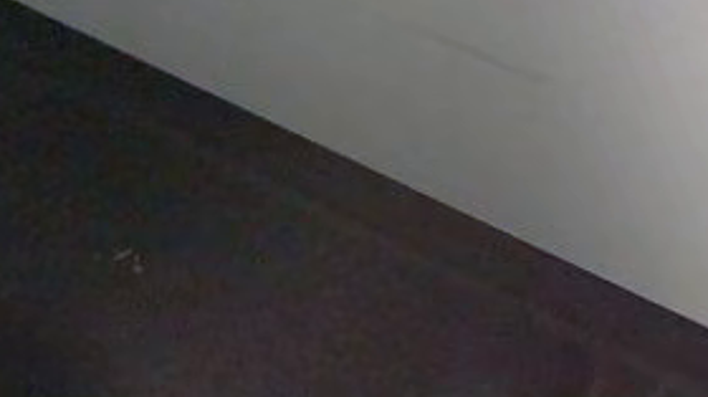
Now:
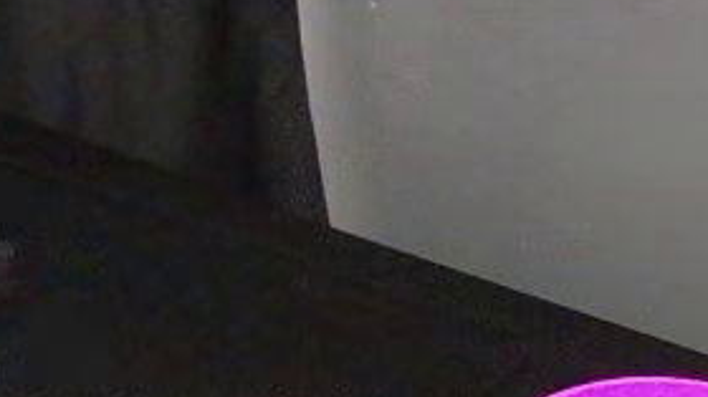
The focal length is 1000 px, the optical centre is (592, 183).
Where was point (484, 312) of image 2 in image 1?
[17, 42]
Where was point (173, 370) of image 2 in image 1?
out of view
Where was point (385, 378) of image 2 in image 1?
out of view
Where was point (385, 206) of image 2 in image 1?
out of view
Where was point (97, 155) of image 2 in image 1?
out of view
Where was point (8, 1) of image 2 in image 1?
out of view
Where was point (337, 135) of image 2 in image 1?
out of view
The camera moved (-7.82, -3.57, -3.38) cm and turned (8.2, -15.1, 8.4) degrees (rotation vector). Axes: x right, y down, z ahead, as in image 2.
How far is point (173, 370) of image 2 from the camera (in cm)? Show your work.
Same point in image 1: out of view, so can't triangulate
Depth ≈ 48.2 cm
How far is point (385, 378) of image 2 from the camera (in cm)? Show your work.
Same point in image 1: out of view, so can't triangulate
Depth ≈ 47.8 cm
